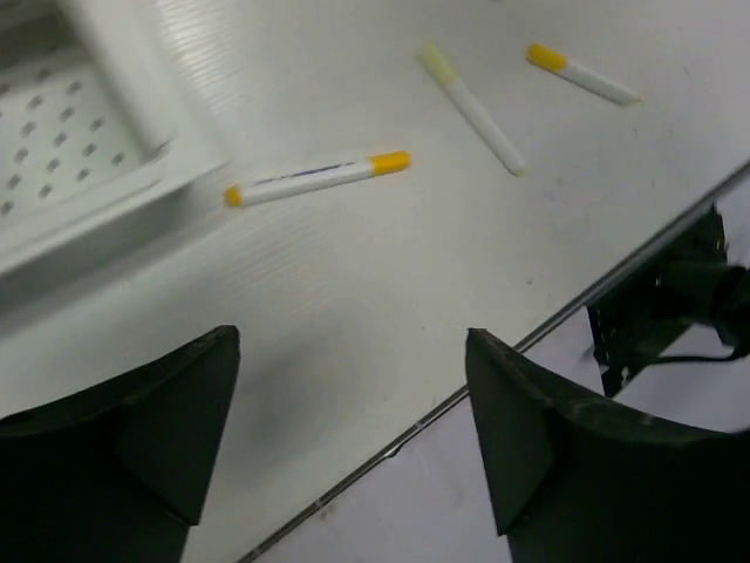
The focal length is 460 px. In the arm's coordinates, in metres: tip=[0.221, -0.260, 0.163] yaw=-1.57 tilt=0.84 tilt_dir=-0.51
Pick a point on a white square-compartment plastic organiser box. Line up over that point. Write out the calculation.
White square-compartment plastic organiser box: at (102, 135)
Spot straight below the gripper: (242, 276)
Error right in the picture ~ -0.068 m
Error up in the picture ~ 0.076 m
Picture right, in the arm's axes = (cos(yaw), sin(yaw)) = (cos(-1.57), sin(-1.57)) = (0.001, -1.000)
Picture up, in the arm's axes = (-sin(yaw), cos(yaw)) = (1.000, 0.001)
Move = error right * picture right + error up * picture up = -0.068 * (0.001, -1.000) + 0.076 * (1.000, 0.001) = (0.076, 0.068) m
New position = tip + move = (0.221, -0.260) + (0.076, 0.068) = (0.297, -0.192) m
Length of the move = sqrt(0.076**2 + 0.068**2) = 0.102 m
Already lined up (within 0.02 m)? 0.102 >= 0.02, so no
